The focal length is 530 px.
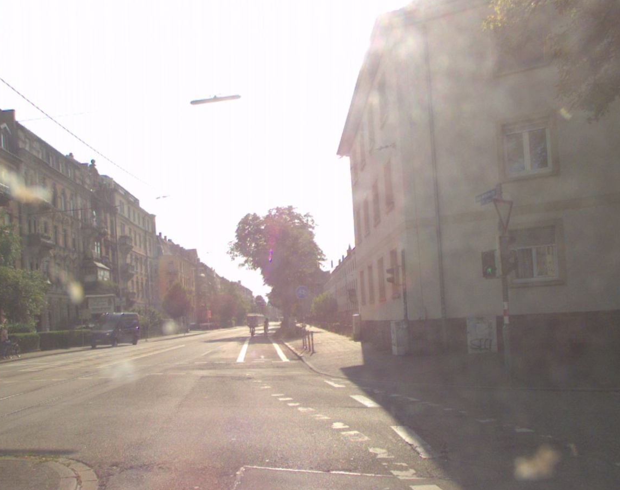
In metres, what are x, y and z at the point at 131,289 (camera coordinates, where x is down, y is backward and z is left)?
(5.94, -69.12, 24.34)

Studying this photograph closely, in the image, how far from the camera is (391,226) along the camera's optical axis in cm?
1912

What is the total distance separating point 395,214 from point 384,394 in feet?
30.4

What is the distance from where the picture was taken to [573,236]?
1542cm

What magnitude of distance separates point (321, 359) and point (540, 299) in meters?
7.06

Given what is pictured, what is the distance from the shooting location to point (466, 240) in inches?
644

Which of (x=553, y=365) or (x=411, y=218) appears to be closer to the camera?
(x=553, y=365)

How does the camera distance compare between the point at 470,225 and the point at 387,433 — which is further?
the point at 470,225

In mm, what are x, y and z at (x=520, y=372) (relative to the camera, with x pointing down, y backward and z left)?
(2837, -11968, -4594)

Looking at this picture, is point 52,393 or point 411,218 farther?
point 411,218

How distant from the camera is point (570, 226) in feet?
50.7

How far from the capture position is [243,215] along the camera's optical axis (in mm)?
56506

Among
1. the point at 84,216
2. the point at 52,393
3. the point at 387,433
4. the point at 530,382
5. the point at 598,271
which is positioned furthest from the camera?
the point at 84,216

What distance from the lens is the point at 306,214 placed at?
190 feet

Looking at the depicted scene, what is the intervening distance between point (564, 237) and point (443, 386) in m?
6.75

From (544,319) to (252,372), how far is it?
8.30 metres

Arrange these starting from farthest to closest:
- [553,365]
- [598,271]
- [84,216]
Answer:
[84,216] → [598,271] → [553,365]

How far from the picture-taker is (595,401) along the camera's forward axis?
8.25 metres

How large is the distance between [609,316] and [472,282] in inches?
138

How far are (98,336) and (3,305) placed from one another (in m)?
9.82

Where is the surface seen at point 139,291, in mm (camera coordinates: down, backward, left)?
(6953, -77166, 25880)

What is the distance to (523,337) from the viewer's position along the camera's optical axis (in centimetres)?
1552

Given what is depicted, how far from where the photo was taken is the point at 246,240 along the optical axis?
53750 mm
